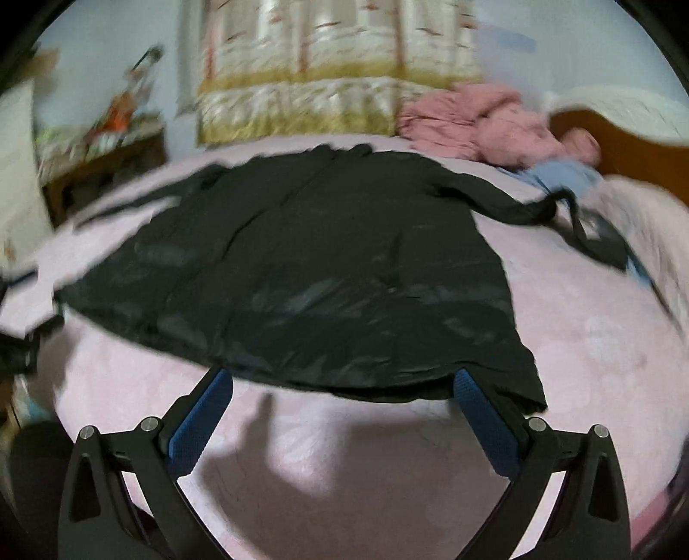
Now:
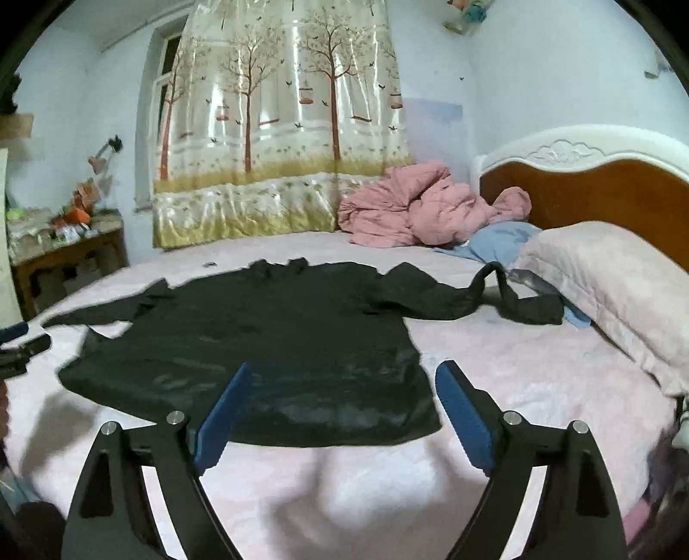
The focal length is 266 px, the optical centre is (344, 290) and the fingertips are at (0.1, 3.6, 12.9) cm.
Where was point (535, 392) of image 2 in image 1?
[606, 325]
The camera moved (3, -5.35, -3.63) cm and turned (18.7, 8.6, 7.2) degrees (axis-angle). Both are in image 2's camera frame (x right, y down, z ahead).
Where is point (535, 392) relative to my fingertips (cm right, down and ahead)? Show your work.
Same point in image 1: (606, 325)
Lens distortion: too large to triangulate
Depth ≈ 22.5 cm
Right of the camera ≈ 21.5 cm
Down from the camera ≈ 11.4 cm
Offset = (right, down, depth) - fingertips = (21.5, 11.4, 22.5) - (0.1, 3.6, 12.9) = (21.4, 7.8, 9.6) cm
Between the fingers? no
